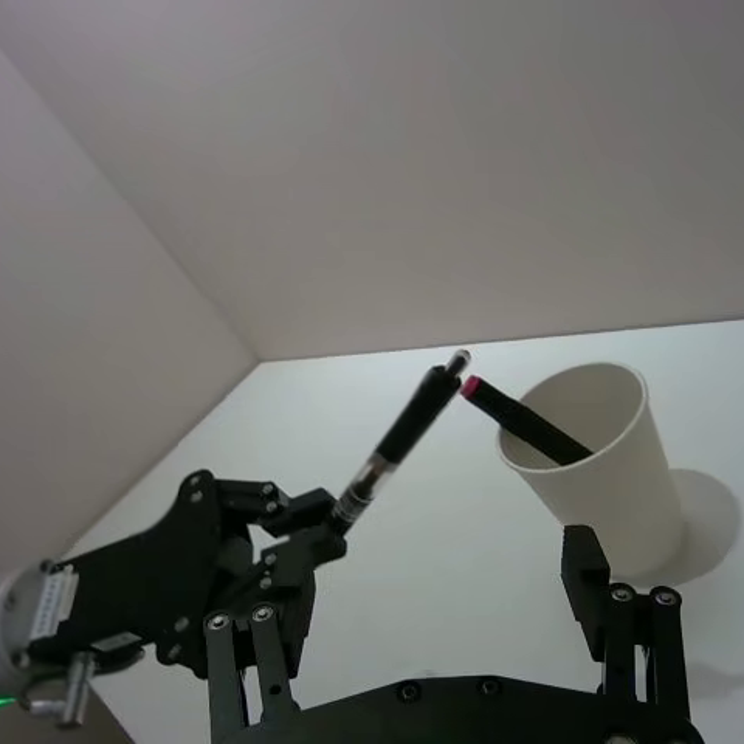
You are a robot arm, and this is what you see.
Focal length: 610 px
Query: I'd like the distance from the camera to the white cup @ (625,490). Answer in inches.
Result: about 12.7 inches
